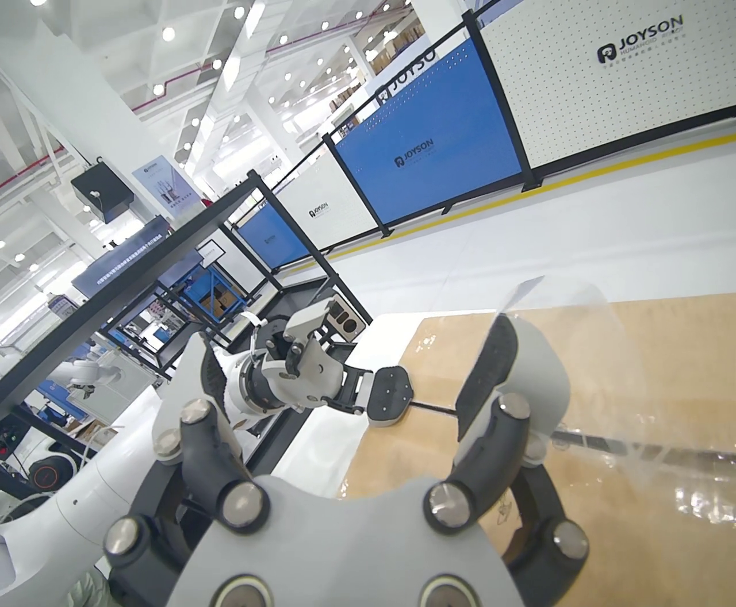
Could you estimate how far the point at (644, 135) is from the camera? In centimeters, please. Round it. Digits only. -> 154
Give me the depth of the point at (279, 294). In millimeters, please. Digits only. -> 1024
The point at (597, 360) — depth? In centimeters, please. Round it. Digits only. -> 20
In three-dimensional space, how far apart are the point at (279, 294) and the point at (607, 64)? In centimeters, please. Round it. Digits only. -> 217
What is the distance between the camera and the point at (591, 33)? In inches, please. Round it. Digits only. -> 52
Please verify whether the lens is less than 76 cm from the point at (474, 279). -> Nope.
